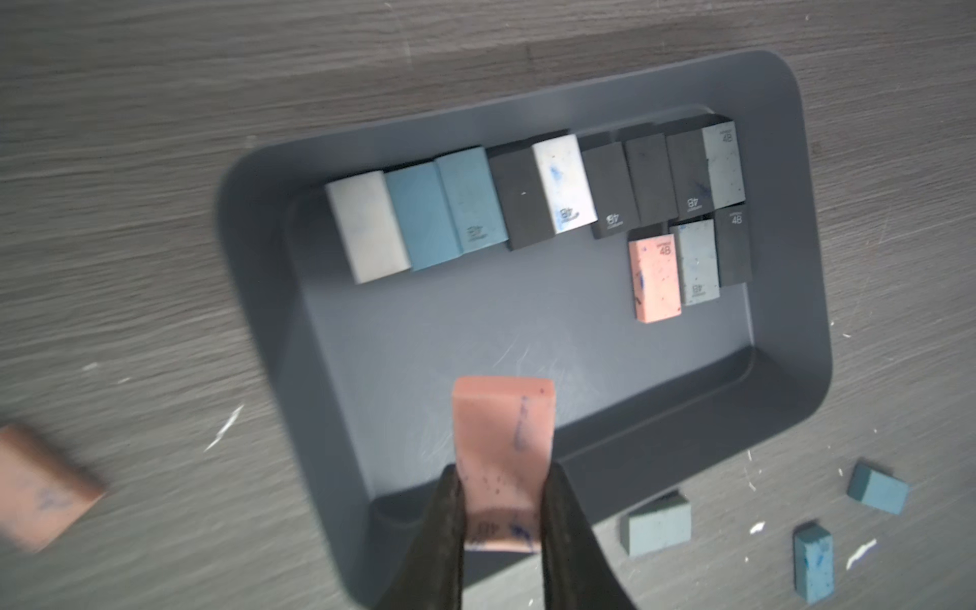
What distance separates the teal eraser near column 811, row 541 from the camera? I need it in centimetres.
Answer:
24.5 centimetres.
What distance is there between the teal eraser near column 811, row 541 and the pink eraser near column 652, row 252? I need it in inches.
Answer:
9.5 inches.
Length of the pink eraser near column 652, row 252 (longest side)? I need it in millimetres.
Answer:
44 millimetres.
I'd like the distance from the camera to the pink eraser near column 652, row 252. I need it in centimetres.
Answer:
19.1 centimetres.
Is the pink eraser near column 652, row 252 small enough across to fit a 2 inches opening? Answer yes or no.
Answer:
Yes.
